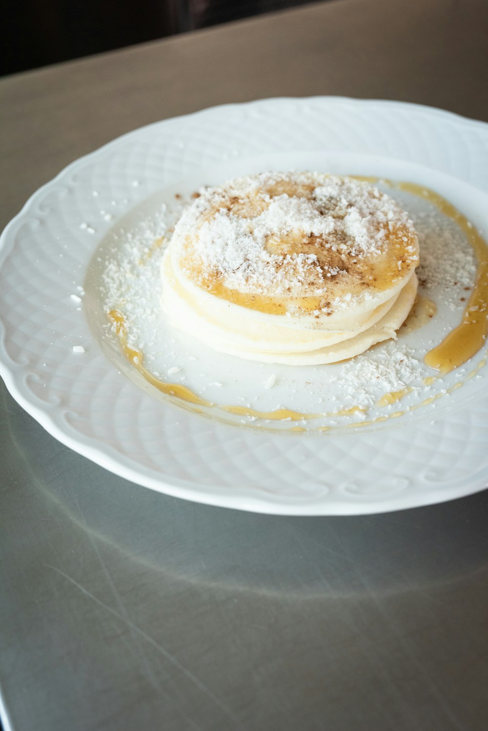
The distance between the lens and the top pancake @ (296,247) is 0.464m.
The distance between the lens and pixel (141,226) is 0.536m.
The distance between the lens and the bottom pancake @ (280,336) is 0.456m.
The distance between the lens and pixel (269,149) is 0.568m.
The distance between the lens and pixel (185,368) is 0.462m.
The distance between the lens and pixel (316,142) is 0.571m.
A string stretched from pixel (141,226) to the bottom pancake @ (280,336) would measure 0.120m.
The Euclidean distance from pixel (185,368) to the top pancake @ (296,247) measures 0.073m.
